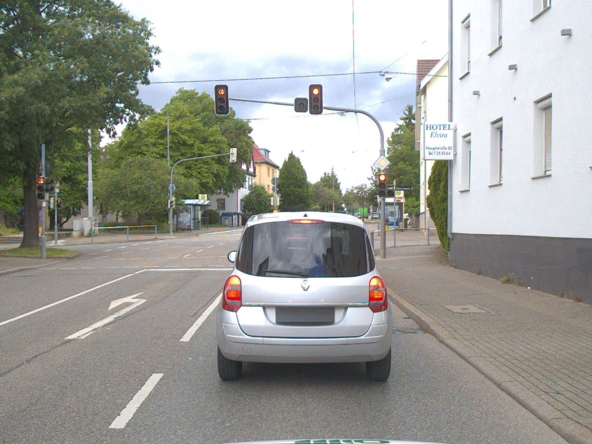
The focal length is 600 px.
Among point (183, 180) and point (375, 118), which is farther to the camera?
point (183, 180)

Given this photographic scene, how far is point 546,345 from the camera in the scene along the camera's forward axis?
683 cm

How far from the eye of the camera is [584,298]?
9.67 m

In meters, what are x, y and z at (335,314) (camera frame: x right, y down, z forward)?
(0.35, 0.78, 5.28)

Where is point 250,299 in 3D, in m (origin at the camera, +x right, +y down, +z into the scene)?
(-0.40, 0.65, 5.30)

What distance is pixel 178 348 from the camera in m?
7.10

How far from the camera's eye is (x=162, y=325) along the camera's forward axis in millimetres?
8484

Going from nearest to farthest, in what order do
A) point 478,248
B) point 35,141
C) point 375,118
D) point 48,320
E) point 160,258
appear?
point 48,320
point 478,248
point 375,118
point 160,258
point 35,141

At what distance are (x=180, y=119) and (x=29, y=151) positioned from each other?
1621 inches

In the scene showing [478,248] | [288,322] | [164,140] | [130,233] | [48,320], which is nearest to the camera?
[288,322]

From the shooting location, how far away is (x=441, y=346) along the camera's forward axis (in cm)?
719

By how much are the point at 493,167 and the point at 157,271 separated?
9.83m

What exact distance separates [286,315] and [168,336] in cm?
307

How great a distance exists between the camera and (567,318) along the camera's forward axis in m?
8.34

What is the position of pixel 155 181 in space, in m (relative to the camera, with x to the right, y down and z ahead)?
(-11.89, -3.26, 50.78)

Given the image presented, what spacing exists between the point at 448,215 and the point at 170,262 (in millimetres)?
9867

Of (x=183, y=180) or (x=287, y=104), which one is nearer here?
(x=287, y=104)

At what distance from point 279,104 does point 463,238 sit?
9.17m

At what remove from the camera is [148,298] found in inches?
455

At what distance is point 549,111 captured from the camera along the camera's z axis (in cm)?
1141

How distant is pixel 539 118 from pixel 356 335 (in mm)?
8137

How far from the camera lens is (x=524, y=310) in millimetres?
9033

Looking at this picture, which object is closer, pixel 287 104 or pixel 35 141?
pixel 287 104
